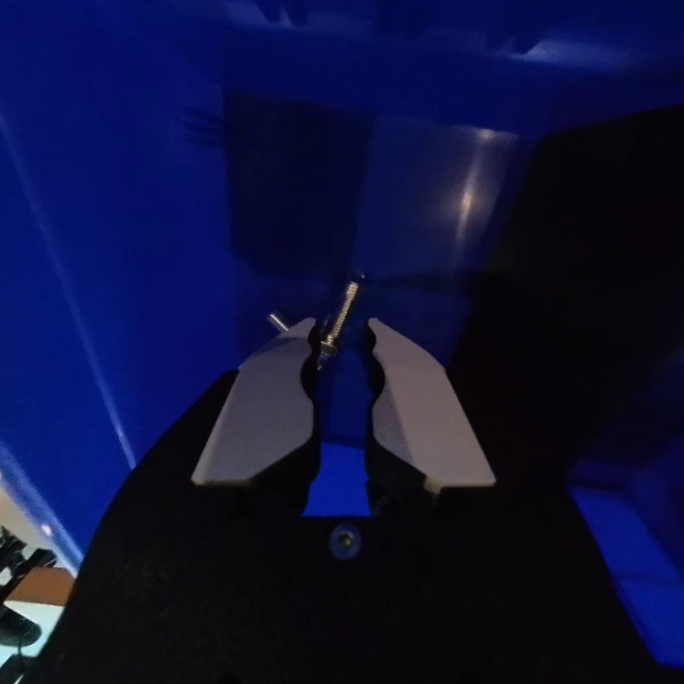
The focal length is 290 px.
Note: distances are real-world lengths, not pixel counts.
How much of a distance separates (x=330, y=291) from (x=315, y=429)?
0.08 meters

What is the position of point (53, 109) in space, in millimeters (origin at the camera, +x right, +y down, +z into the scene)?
(-61, -49, 60)

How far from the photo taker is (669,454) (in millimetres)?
173

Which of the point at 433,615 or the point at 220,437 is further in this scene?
the point at 220,437

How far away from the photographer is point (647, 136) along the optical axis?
7.0 centimetres

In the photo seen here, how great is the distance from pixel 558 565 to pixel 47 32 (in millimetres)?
139

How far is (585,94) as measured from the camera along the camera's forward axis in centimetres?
7.2

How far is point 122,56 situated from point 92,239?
4.5 centimetres

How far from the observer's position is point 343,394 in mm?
179

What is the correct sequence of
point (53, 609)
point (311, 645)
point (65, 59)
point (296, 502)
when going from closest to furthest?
point (311, 645), point (65, 59), point (296, 502), point (53, 609)

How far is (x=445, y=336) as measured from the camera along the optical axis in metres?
0.15

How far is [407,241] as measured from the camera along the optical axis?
12.8 centimetres

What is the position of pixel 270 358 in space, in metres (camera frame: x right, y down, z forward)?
(-0.025, 0.006, 0.100)

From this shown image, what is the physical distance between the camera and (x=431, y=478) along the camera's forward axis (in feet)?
0.21

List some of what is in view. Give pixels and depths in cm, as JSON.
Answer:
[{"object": "small nut", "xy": [328, 348], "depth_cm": 14.9}, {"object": "blue bin", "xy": [129, 222], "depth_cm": 8.3}, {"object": "silver bolt", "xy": [344, 307], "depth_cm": 13.8}]

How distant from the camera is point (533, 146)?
0.11m

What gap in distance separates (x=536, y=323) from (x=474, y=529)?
0.245 feet

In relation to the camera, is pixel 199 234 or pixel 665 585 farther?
pixel 665 585
